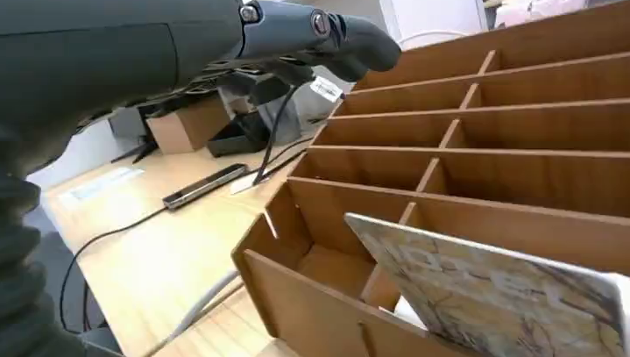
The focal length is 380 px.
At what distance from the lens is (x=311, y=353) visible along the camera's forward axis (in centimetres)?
21.1

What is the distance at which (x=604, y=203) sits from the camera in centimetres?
14.8

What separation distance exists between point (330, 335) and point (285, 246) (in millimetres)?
85

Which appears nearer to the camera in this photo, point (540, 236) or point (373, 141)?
point (540, 236)

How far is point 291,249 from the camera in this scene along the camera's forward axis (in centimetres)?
25.8

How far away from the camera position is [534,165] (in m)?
0.158

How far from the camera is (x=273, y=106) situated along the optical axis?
715mm

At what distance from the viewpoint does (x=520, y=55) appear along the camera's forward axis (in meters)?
0.217

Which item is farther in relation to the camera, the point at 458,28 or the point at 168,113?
the point at 168,113

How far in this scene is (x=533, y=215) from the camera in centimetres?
13.5

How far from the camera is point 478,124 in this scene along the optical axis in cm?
19.3

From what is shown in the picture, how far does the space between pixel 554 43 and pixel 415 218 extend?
0.408ft

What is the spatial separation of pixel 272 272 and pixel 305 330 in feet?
0.118

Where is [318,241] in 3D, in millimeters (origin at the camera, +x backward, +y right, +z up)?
(-267, 2, -44)

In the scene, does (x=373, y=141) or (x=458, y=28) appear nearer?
(x=373, y=141)

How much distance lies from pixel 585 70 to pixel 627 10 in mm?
38

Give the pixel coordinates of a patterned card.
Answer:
(510,305)

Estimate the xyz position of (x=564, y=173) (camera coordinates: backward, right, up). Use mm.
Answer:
(-151, 96, 2)
